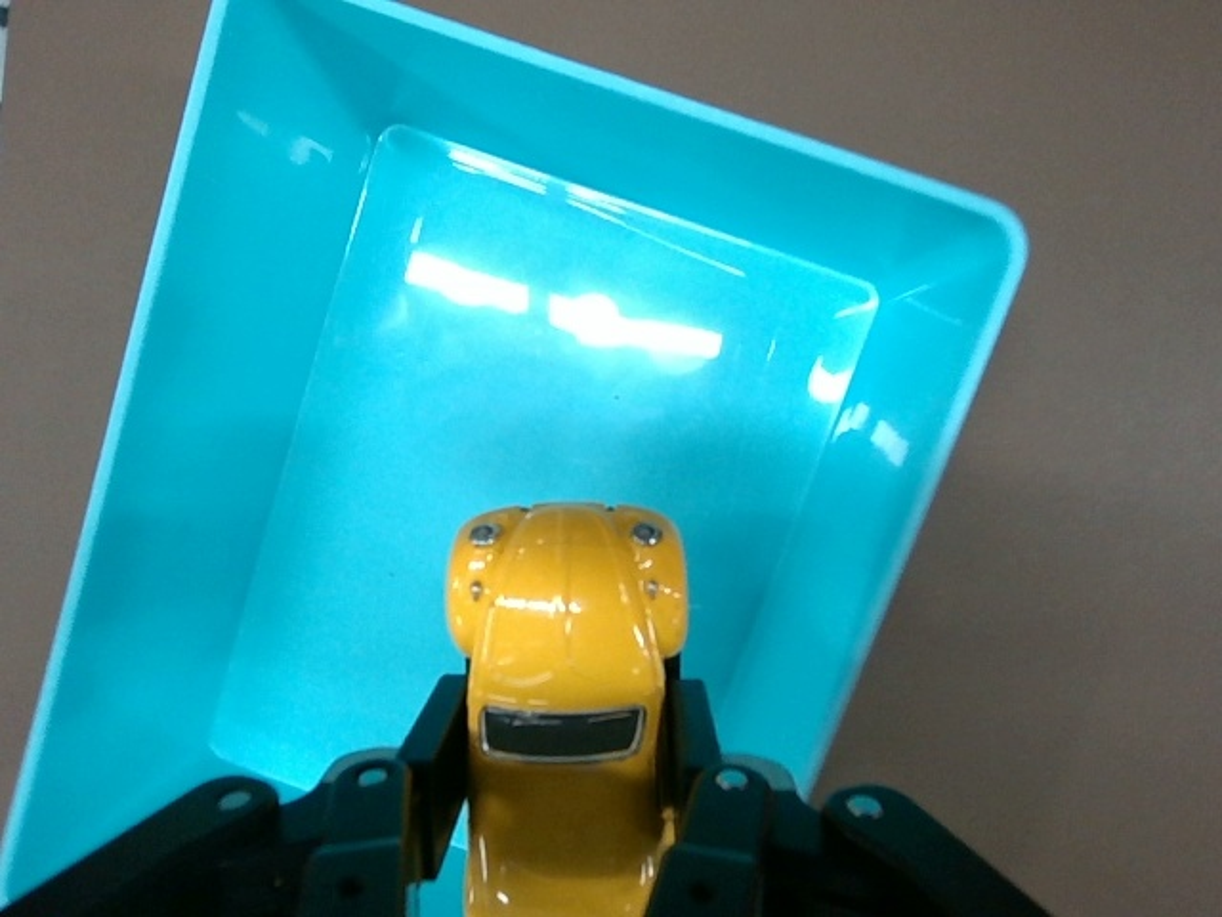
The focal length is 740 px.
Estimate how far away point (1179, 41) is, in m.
0.292
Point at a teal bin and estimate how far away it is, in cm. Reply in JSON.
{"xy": [468, 272], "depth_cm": 31.8}
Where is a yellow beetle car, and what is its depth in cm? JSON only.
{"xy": [566, 606], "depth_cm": 13.8}
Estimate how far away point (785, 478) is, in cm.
31.6
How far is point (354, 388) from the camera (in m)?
0.326
